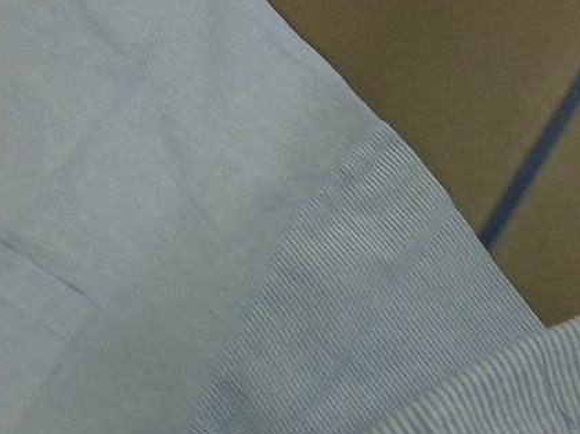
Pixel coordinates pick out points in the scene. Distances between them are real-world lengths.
The segment joining point [481, 73] and point [22, 170] has a length of 25 cm.
Point [345, 32] has a depth from the camera of 37 cm.
From point [252, 407] to point [497, 136] it is 20 cm.
The real-world distance between point [345, 32] and point [118, 13] is approximately 12 cm.
In the depth comparison of point [427, 58] and point [252, 407], the closer one is point [252, 407].
